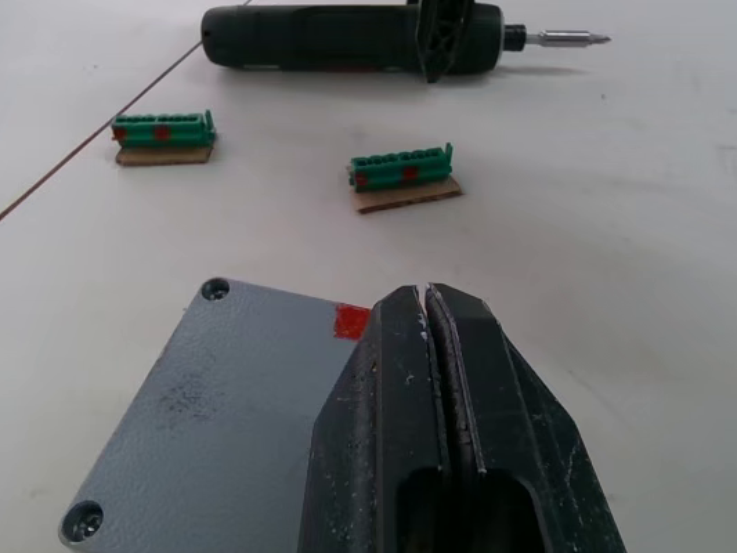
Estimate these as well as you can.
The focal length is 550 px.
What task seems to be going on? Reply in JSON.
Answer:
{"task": "assembling or disassembling a device with a screwed-on grey cover", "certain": false}
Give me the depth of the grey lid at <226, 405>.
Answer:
12.9 centimetres
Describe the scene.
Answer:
A closed black gripper reaches over a white surface, partly covering a flat grey plate with screws in its visible corners and a red mark on its edge. Beyond it are two small green parts with red marks, each on a piece of brown material. A dark powered screwdriver with a metal bit lies at the back, and a thin reddish-brown line crosses the upper left.
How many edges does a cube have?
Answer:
Twelve edges
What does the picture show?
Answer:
It shows a black gripper above a grey plate on a white surface, with two green parts and a powered screwdriver beyond.
